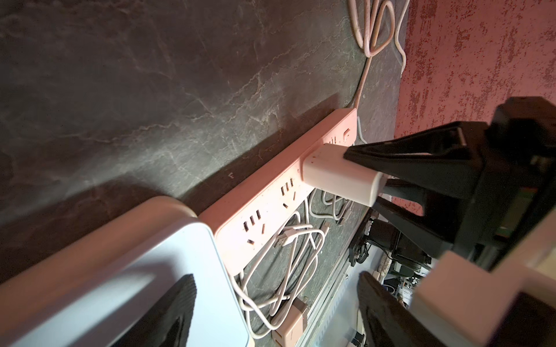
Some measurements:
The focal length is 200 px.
After a horizontal flip of the picture, which one should I tell a viewer is the rightmost, the white charger block at x=333, y=174 or the pink power strip at x=244, y=218?

the pink power strip

Which way could the white charger block at x=333, y=174 slide in the image and risk hitting the pink power strip at x=244, y=218, left or right?

left

